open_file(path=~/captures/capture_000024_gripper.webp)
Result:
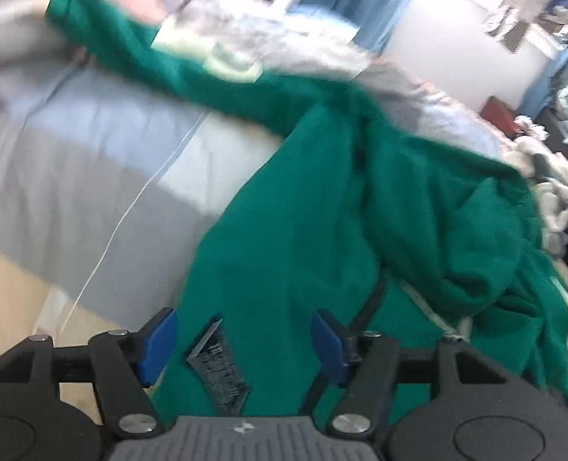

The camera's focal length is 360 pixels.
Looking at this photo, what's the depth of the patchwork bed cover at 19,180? 29.4 centimetres
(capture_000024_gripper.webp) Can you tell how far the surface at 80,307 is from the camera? 25.2 centimetres
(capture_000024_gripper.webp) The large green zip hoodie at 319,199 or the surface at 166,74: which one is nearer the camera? The large green zip hoodie at 319,199
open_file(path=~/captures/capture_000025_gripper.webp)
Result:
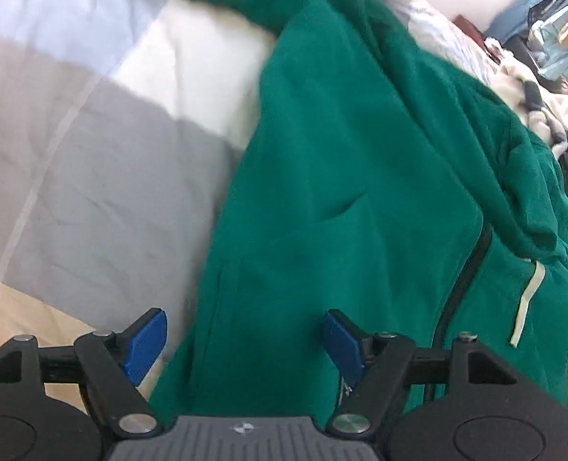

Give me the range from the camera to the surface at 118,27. 26.2 centimetres
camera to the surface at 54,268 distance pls 16.3 centimetres
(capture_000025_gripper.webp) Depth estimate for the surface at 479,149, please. 35.5 centimetres
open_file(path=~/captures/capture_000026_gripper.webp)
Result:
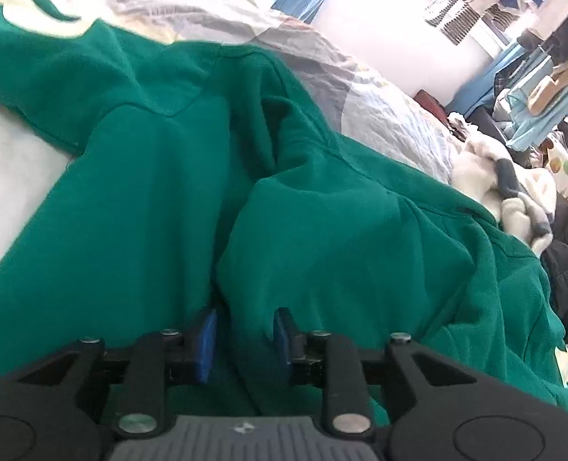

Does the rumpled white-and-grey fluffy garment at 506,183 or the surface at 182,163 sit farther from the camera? The rumpled white-and-grey fluffy garment at 506,183
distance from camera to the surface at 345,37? 191.6 centimetres
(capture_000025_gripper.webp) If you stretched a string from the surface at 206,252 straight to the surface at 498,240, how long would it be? 26.4 centimetres
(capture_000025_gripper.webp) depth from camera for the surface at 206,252 21.5 centimetres
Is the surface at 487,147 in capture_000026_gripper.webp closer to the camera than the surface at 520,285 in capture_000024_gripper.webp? No
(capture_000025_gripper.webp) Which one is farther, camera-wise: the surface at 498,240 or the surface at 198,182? The surface at 498,240
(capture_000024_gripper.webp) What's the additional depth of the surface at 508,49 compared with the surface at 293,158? 103.1 centimetres
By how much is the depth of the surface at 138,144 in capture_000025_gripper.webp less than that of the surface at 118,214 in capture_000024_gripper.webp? 10.0 centimetres
